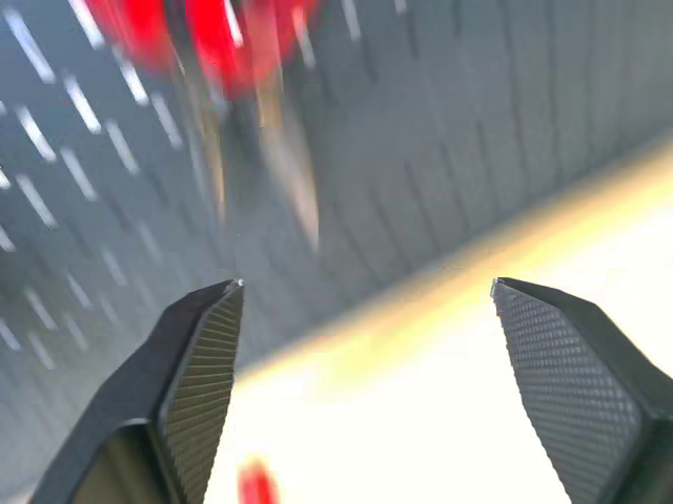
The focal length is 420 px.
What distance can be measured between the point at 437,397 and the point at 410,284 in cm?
8.1

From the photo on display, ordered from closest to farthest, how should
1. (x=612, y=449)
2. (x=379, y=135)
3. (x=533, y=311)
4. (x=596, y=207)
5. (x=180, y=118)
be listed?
(x=612, y=449), (x=533, y=311), (x=180, y=118), (x=379, y=135), (x=596, y=207)

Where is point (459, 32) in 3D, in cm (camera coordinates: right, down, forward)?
(5.8, -10.5, 19.3)

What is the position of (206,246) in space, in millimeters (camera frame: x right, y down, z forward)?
(-72, -4, 230)

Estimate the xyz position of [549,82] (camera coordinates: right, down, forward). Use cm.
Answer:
(11.8, -9.6, 22.8)

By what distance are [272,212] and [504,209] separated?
155 millimetres

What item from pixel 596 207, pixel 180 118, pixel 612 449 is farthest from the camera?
pixel 596 207

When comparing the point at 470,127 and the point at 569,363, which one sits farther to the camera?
the point at 470,127

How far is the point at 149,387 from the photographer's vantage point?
62mm

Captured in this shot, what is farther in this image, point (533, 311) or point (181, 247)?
point (181, 247)

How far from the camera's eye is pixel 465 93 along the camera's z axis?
0.215 meters

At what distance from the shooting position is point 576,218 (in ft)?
0.875

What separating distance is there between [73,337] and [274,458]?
0.140 m

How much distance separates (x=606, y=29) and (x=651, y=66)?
5.2 cm

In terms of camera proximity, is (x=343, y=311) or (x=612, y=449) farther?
(x=343, y=311)

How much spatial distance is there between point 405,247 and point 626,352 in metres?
0.208

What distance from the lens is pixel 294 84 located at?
187 mm

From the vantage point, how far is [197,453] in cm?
6.9

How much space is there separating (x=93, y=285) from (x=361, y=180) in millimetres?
158

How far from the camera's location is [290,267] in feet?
0.845

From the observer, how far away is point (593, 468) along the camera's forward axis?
68mm

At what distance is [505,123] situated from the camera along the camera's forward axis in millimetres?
235

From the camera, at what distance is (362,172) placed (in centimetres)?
22.8
